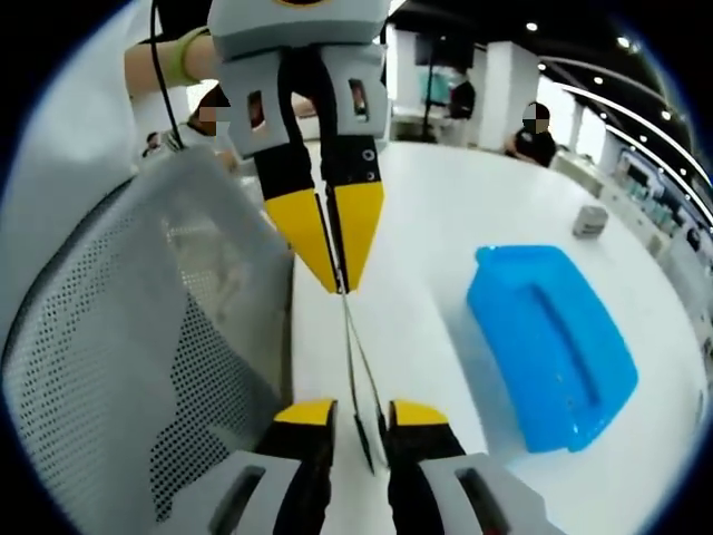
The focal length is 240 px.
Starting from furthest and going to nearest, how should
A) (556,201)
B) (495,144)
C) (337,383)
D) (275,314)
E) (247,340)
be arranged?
(495,144) > (556,201) > (275,314) > (247,340) > (337,383)

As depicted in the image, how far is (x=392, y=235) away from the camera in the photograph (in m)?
0.27

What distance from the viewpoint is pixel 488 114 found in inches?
107.53

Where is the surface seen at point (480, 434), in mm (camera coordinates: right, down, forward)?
(82, 102, 123)

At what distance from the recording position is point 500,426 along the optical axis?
12.4 centimetres

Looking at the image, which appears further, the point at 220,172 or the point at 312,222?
the point at 220,172

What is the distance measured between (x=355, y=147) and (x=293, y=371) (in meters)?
0.15

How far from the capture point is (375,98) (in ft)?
0.27

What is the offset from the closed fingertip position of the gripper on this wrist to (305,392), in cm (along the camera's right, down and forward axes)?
(-4.1, 1.2, 2.2)

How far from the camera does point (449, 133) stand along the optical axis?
1.83 metres

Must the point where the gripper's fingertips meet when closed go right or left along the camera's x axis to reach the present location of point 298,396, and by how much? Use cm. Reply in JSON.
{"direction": "left", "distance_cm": 4.6}

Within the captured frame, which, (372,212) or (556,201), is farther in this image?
(556,201)

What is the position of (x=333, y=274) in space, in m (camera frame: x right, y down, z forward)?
(-0.011, -0.004, 0.100)

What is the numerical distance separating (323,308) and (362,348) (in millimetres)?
50

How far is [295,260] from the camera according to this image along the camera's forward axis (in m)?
0.24

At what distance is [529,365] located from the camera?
0.12 meters

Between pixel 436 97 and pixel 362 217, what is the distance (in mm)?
1983

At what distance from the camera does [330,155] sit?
0.288 ft

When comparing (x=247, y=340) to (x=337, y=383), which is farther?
(x=247, y=340)

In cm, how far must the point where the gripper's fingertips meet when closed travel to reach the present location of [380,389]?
2.9

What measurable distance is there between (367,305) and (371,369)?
5.8 centimetres

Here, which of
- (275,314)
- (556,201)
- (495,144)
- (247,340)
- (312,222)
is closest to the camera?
(312,222)

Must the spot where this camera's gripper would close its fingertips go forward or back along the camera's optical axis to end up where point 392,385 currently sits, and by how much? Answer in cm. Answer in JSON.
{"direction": "forward", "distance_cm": 2.7}

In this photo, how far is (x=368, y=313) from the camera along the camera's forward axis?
0.640 feet

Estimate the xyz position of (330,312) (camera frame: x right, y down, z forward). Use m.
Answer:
(-0.024, 0.024, 0.195)

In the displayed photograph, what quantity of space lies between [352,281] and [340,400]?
9.0 cm

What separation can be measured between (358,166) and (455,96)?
247.9 centimetres
